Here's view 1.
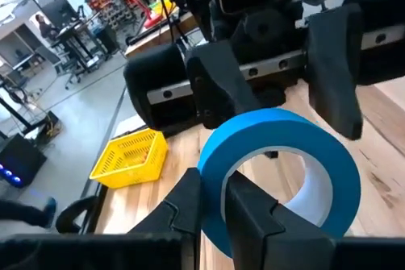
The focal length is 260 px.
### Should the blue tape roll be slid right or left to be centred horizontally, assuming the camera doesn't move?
left

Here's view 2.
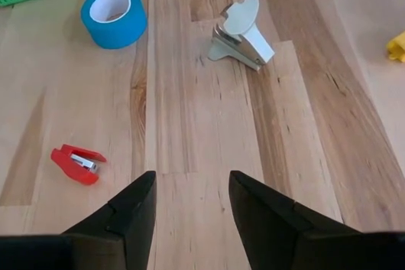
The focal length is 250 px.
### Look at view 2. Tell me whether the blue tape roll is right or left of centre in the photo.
left

